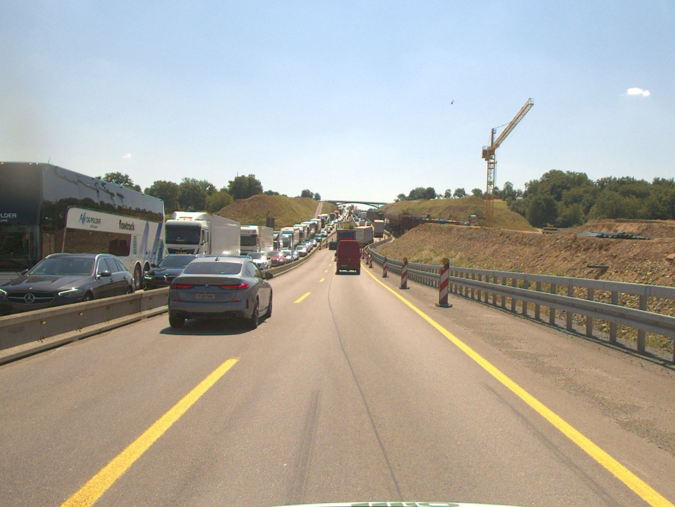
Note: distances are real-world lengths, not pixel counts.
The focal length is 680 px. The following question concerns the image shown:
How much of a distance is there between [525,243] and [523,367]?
143 ft

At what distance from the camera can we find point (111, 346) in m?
11.6

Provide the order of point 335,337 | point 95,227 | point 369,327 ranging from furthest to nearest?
point 95,227 > point 369,327 > point 335,337

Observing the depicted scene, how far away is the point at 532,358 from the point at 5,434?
24.6 ft

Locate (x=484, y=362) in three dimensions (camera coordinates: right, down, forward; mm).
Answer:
(2204, 1554, 10091)

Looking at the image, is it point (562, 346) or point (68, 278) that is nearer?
point (562, 346)

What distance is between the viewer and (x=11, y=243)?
20770 millimetres

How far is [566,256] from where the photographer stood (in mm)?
39212

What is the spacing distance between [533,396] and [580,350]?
4.56 meters

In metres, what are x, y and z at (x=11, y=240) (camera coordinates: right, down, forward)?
(-9.72, -0.37, 20.78)

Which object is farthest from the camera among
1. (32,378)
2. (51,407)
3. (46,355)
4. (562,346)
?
(562,346)

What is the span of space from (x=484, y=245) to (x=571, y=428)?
195 ft

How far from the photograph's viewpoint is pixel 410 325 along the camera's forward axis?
1574 cm

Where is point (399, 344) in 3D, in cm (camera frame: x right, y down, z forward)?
(111, 154, 1211)

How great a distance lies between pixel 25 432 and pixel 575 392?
5.79m

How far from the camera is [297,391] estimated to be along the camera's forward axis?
25.6 feet

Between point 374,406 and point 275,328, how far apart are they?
25.8ft

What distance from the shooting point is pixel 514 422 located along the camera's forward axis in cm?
639

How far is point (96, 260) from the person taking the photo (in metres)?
16.6

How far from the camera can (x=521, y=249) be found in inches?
1975

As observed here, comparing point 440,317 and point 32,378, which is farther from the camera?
point 440,317

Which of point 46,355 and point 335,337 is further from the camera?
point 335,337

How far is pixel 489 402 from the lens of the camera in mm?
7258
